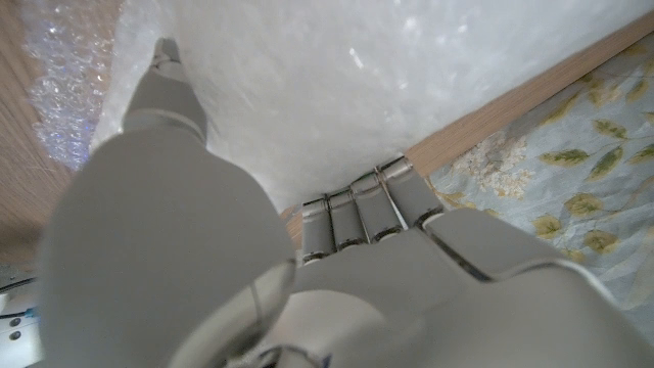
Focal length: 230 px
What is the direct line distance between the surface at (x=482, y=127) and the surface at (x=591, y=101)? A rough figure will do. Reply in plain English.
=> About 0.12 meters.
need distance the surface at (x=582, y=143) to the surface at (x=591, y=171)
A rough figure will do. Reply in plain English.
=> 0.04 meters or so.
Which one is closer up, the surface at (x=591, y=171) or the surface at (x=482, y=127)? Reply in plain English.
=> The nearer one is the surface at (x=591, y=171).
